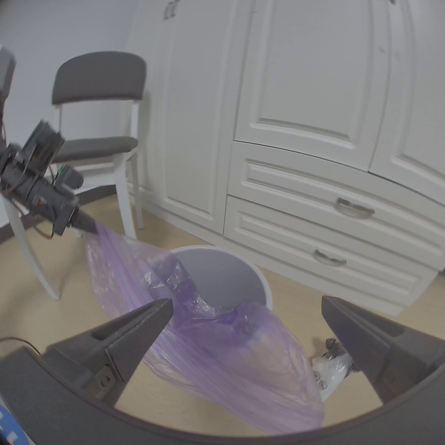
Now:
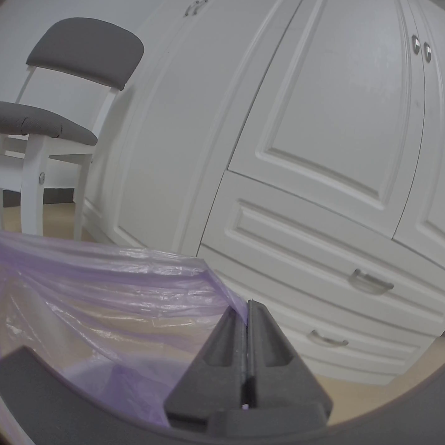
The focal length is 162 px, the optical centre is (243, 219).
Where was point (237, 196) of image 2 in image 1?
[244, 157]
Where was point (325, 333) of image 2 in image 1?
[326, 252]
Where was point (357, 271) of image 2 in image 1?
[340, 199]
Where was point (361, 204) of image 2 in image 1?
[335, 147]
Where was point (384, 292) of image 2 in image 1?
[368, 216]
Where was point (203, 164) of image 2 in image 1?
[217, 139]
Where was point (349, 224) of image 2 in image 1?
[326, 163]
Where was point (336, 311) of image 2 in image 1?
[330, 233]
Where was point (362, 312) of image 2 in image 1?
[353, 234]
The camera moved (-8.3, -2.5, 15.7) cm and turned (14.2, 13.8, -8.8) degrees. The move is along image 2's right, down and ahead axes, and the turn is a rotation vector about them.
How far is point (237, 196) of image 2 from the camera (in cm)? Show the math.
Match in image 1: (244, 157)
Lens distortion: small
With the camera's turn undone = (244, 157) rotated by (-14.2, -13.8, 8.8) degrees = (212, 197)
Shift in x = 212 - 237 = -25 px
Pixels from centre = 212 - 243 = -31 px
Depth = (focal length * move right - pixels from centre * move ahead) / shift = (162 * (-8.3) - (-31) * 15.7) / (-25) = (-1344.6 - (-486.7)) / (-25) = -857.9 / (-25) = 34.3 cm
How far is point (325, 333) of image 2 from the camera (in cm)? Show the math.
Match in image 1: (326, 252)
Lens distortion: too large to triangulate
Depth ≈ 32.9 cm
